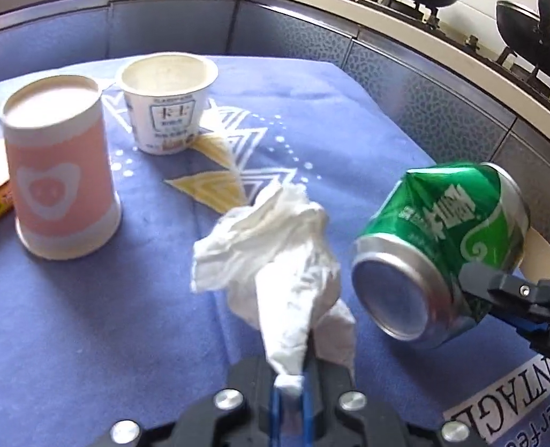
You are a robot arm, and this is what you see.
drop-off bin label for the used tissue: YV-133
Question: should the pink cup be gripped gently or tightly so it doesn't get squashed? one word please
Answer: gently

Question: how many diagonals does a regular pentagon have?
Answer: a regular pentagon has five diagonals.

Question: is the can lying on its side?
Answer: yes, it's on its side

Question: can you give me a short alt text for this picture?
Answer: a robot gripper by a crumpled tissue on a blue tablecloth, with two cups and a crushed green can nearby.

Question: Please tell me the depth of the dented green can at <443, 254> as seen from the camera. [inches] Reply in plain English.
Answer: Maybe 5.5 in.

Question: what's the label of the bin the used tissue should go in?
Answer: it's YV-133

